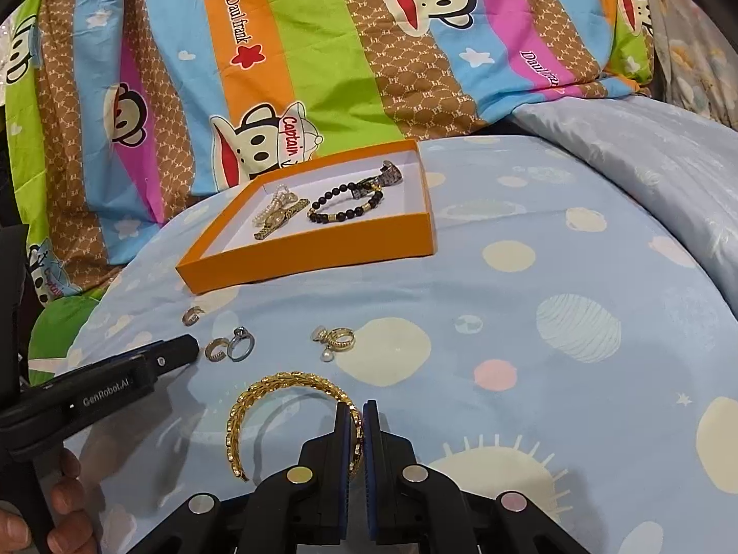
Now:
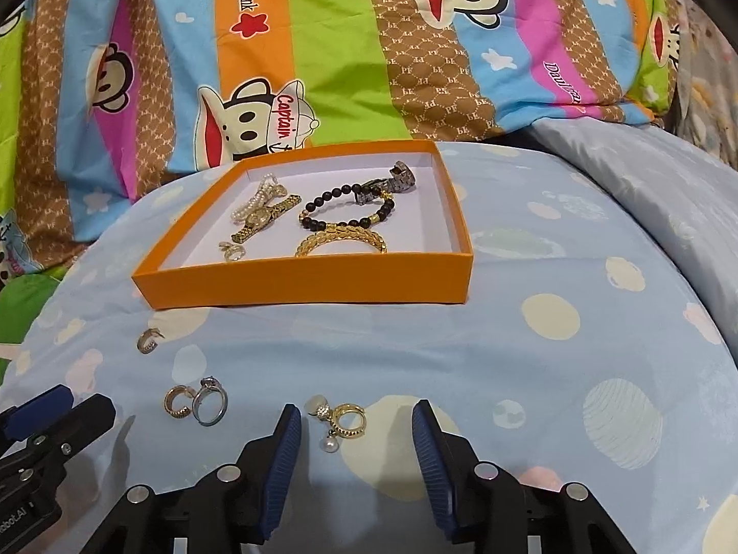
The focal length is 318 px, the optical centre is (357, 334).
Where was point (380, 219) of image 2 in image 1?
[371, 207]
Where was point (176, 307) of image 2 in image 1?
[213, 289]
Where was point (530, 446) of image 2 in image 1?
[486, 345]
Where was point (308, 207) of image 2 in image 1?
[314, 205]
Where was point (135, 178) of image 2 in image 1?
[161, 204]
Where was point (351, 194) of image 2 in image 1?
[348, 191]
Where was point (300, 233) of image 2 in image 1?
[308, 225]
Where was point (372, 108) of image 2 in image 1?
[367, 119]
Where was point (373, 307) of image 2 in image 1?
[363, 266]
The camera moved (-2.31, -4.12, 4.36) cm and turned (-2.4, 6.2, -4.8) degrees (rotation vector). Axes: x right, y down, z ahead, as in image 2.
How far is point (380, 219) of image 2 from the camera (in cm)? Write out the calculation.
Same point in image 1: (371, 207)
Lens distortion: small
Corrected for the turn = (371, 207) rotated by (2.4, -6.2, 4.8) degrees = (348, 192)
Parallax in x = 348 − 380 = -32 px
Pixels from centre = 348 − 357 = -9 px
Depth = (focal length × move right − pixels from centre × move ahead) / parallax = (318 × (-2.31) − (-9) × 4.36) / (-32) = (-734.58 − (-39.24)) / (-32) = -695.34 / (-32) = 21.7 cm
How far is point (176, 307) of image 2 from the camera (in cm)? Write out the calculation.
Same point in image 1: (213, 289)
Lens distortion: too large to triangulate
Depth by eye ≈ 18.8 cm
